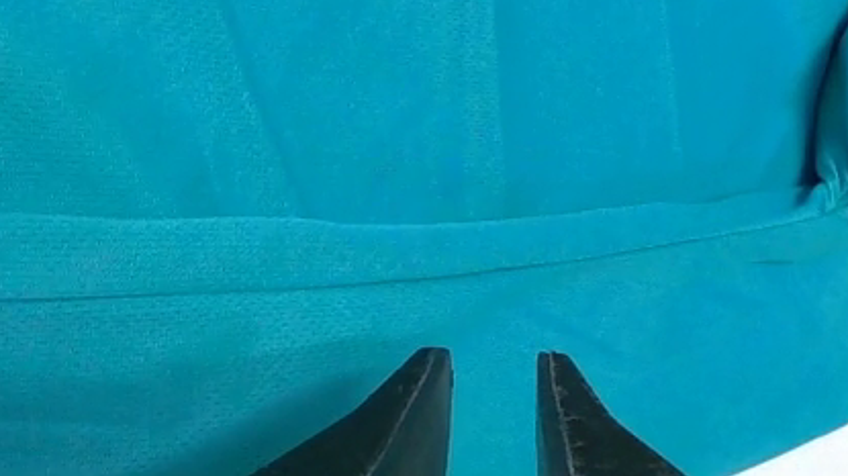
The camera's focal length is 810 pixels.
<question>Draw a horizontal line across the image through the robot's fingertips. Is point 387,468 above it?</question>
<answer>No.</answer>
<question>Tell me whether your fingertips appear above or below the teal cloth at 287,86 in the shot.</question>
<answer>In the shot, the fingertips are below the teal cloth at 287,86.</answer>
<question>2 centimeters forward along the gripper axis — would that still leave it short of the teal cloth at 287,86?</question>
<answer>yes</answer>
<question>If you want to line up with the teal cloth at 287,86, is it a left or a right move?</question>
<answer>From what I can see, left.</answer>
